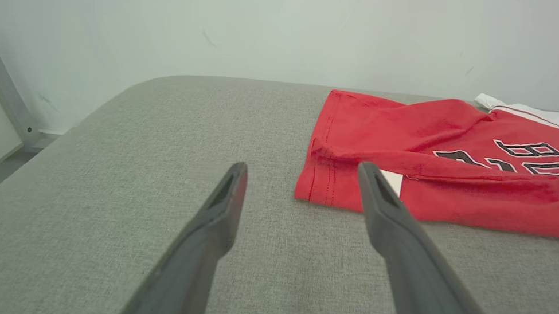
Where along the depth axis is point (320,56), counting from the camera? 585 millimetres
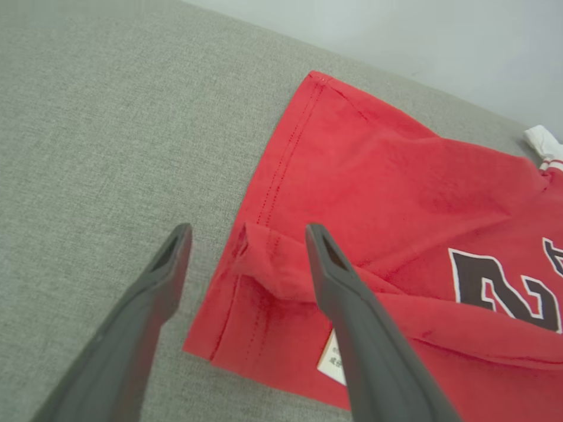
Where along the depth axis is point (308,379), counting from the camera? 127 millimetres
